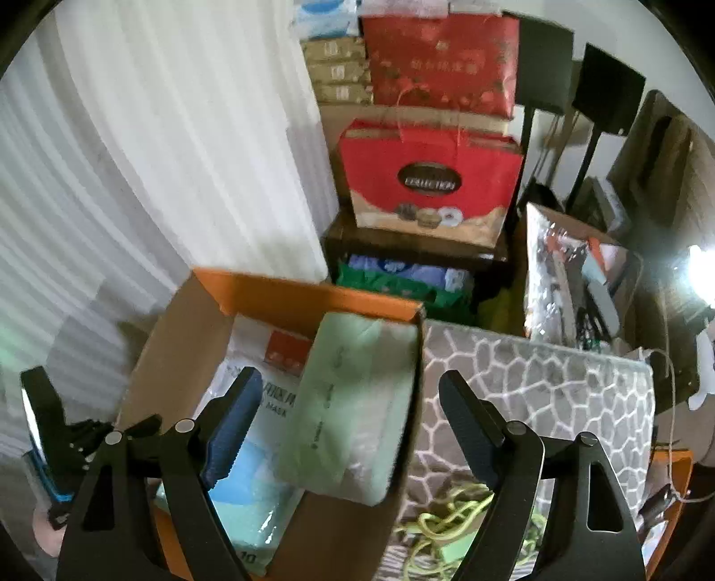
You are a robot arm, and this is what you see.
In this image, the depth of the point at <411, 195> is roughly 0.510 metres.
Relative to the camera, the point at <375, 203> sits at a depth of 0.558 metres.
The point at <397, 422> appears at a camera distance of 0.160 metres.
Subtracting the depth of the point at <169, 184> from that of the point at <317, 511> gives -0.039 metres.
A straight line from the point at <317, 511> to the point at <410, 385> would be 0.150 metres long.
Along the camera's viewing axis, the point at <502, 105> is 0.361 metres out.
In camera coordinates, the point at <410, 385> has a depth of 0.172 metres.
